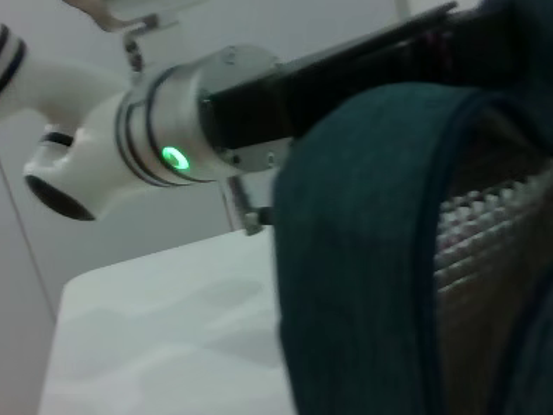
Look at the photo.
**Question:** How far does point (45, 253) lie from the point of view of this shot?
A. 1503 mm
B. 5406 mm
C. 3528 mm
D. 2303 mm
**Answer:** A. 1503 mm

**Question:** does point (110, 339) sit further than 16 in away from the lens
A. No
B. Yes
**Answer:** B. Yes

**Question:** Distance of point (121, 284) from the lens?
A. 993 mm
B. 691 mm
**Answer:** B. 691 mm

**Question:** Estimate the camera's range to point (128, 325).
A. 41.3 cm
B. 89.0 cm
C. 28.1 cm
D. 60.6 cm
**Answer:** D. 60.6 cm

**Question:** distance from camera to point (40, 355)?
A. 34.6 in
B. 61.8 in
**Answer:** B. 61.8 in

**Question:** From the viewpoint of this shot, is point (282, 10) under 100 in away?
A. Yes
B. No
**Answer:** A. Yes

